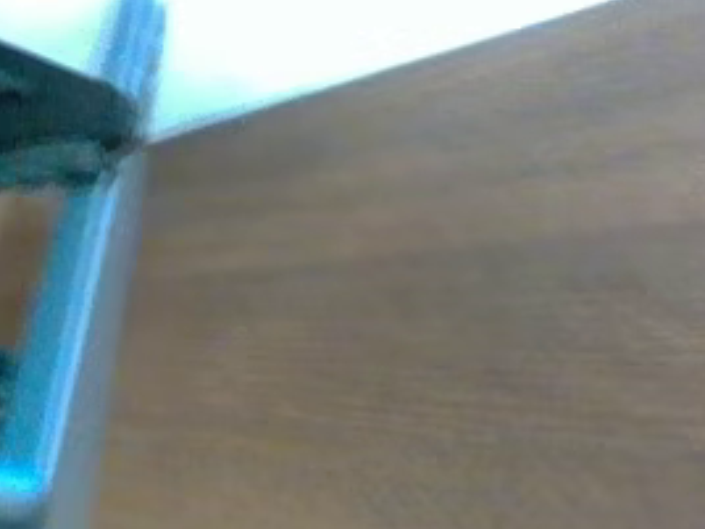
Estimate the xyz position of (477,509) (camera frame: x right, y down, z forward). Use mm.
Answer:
(52, 106, 380)

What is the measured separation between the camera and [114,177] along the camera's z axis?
134 mm

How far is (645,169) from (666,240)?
0.043m

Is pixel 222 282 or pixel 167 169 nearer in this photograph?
pixel 222 282

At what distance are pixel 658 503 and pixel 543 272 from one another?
4.98 inches

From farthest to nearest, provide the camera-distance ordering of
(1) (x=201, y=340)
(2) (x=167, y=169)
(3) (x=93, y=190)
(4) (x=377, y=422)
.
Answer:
(2) (x=167, y=169), (1) (x=201, y=340), (4) (x=377, y=422), (3) (x=93, y=190)

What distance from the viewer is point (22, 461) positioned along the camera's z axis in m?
0.088

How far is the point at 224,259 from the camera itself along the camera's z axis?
60.1cm

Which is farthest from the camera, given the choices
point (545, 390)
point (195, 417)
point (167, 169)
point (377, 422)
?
point (167, 169)

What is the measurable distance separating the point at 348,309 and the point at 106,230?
1.224 feet

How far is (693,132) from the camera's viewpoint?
423 mm

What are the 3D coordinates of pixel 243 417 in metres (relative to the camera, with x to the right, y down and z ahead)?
(-0.065, 0.091, 0.502)

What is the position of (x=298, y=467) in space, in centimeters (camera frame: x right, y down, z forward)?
(-2.9, 10.8, 45.4)

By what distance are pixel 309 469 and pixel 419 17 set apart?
0.921 ft

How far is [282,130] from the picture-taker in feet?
2.109

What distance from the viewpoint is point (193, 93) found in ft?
2.213

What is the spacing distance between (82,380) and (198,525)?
39.2 centimetres

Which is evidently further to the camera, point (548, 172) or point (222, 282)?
point (222, 282)

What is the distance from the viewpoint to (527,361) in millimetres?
407

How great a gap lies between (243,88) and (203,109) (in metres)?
0.055

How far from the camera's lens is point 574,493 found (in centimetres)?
36.0

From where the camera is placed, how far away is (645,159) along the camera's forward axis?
1.412 feet
